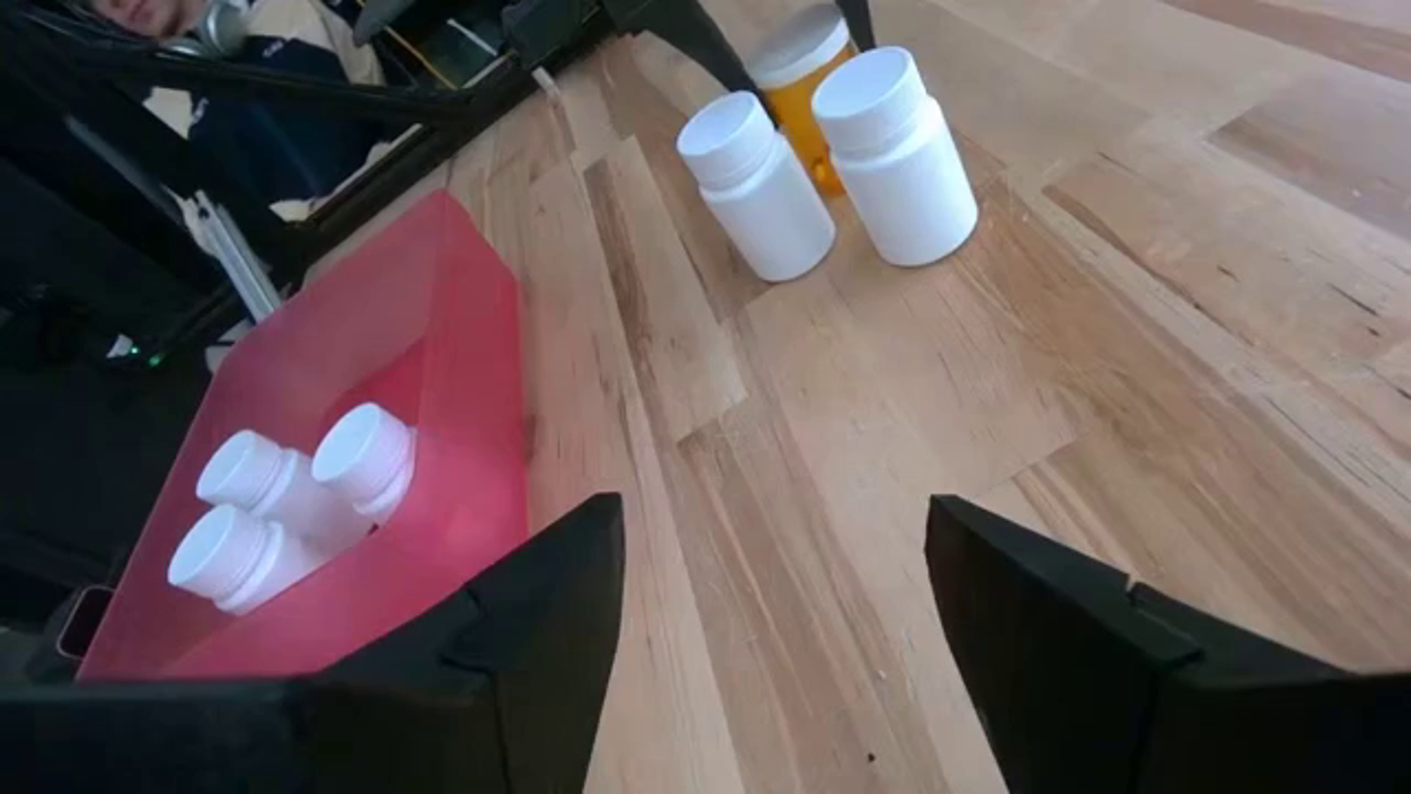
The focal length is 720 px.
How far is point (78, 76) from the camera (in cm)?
55.5
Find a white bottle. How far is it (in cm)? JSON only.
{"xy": [878, 117], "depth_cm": 22.6}
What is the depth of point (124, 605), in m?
0.307
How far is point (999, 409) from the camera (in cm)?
21.9
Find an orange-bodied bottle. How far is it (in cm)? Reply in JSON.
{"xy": [805, 51], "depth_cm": 27.8}
